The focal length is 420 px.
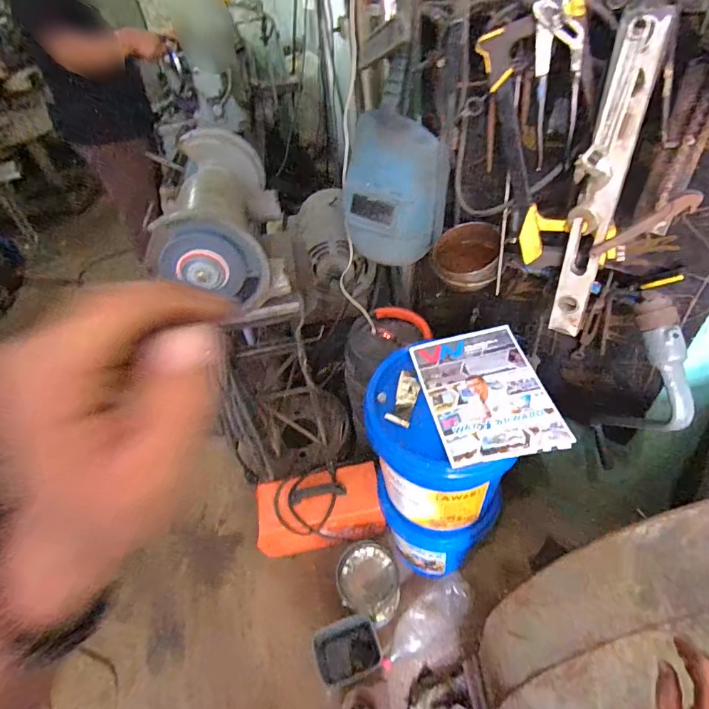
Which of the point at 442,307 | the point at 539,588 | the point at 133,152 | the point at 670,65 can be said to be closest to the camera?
the point at 670,65

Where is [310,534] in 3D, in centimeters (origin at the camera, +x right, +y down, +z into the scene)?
(-12.9, 52.9, 122.6)

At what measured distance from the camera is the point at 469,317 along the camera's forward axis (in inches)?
44.28

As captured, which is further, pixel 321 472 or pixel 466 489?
pixel 321 472

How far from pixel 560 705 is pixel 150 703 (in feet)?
4.11

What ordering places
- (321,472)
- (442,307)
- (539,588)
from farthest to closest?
(321,472) > (442,307) > (539,588)

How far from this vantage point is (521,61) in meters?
0.65

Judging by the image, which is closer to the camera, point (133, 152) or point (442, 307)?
point (442, 307)

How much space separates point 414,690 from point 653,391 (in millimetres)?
994

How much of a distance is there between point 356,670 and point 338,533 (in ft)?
1.14

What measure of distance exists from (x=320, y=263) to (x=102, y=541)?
1226 mm

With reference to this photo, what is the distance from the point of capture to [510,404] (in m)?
0.78

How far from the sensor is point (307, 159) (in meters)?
2.70

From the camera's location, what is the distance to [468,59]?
68.8cm

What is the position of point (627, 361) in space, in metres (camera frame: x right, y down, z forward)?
(0.605, 0.017, 0.922)

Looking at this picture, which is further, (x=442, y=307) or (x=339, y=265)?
(x=339, y=265)

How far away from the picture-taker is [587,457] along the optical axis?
3.834 feet

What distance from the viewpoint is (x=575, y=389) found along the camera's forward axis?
1.04 meters

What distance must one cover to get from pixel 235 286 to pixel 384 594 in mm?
889

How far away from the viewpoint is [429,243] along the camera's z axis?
97.5cm

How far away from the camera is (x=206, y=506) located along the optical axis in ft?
5.37

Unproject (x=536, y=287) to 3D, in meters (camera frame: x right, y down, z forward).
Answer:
(0.410, -0.152, 0.938)

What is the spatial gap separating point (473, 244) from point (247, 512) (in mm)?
1225
